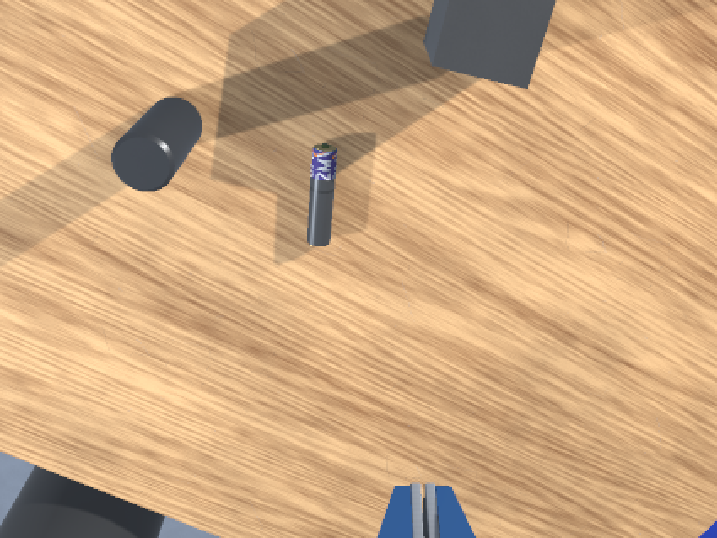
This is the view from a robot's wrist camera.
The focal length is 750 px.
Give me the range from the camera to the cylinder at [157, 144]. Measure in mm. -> around 267 mm
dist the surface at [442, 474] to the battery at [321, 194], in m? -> around 0.178 m
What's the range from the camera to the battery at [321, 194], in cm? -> around 32.0 cm
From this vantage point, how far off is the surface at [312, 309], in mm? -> around 358 mm
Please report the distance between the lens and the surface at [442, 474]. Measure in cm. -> around 40.4 cm
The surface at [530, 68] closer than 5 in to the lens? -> no
